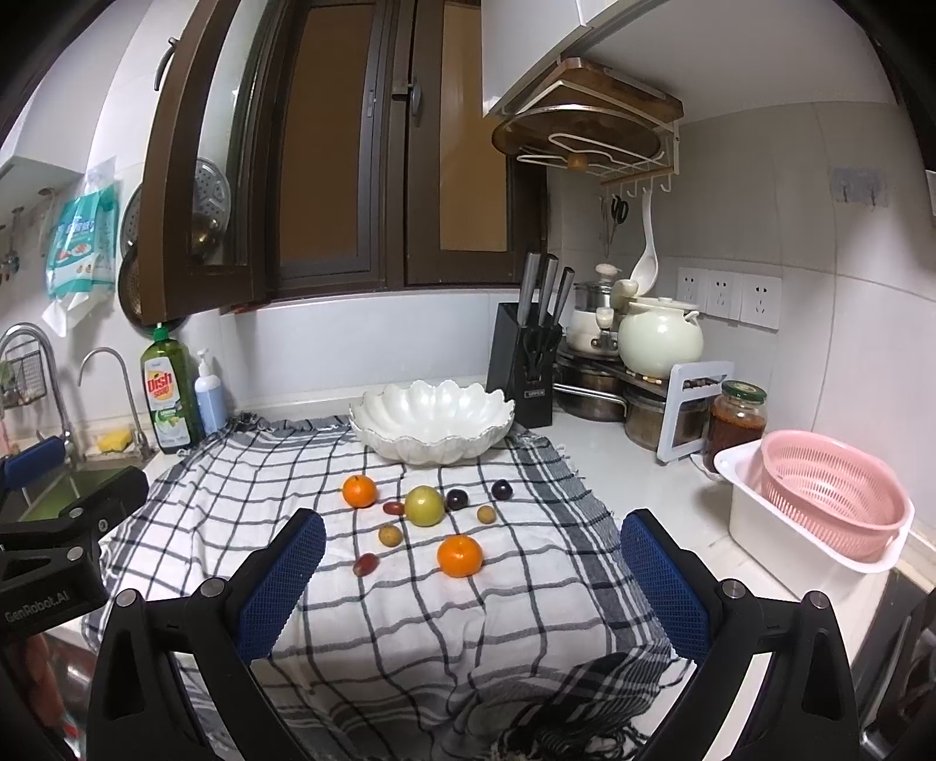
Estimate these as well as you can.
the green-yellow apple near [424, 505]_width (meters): 0.047
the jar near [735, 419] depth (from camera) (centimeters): 44.6
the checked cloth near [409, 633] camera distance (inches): 10.3
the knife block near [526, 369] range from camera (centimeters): 65.5
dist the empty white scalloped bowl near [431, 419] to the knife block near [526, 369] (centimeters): 20.6
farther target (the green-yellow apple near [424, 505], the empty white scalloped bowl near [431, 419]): empty white scalloped bowl
